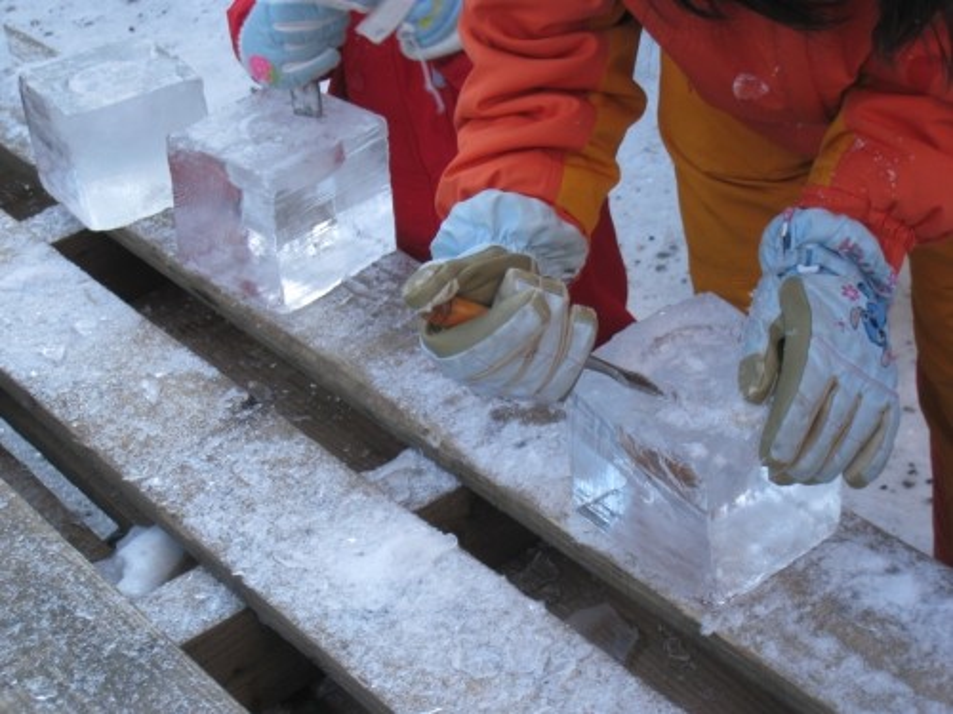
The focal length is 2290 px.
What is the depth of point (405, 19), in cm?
190.5
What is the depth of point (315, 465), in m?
1.668
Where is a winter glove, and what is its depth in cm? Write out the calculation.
Pixel: (822, 351)
Opposite edges: (814, 210), (828, 480)
Size in the image = √((828 − 814)² + (480 − 210)²) = 270 px
True size ≈ 17.6 cm
Depth = focal length × true size / size in the image = 2290 × 17.6 / 270 = 149.3 cm
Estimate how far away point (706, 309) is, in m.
1.620
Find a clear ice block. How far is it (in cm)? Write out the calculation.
Pixel: (690, 459)
Opposite edges: (626, 330), (748, 589)
Size in the image = √((748 − 626)² + (589 − 330)²) = 286 px
True size ≈ 19.6 cm
Depth = focal length × true size / size in the image = 2290 × 19.6 / 286 = 156.9 cm
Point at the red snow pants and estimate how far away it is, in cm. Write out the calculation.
Pixel: (439, 145)
Opposite edges: (344, 58), (626, 324)
Size in the image = √((626 − 344)² + (324 − 58)²) = 388 px
True size ≈ 35.3 cm
Depth = focal length × true size / size in the image = 2290 × 35.3 / 388 = 208.3 cm
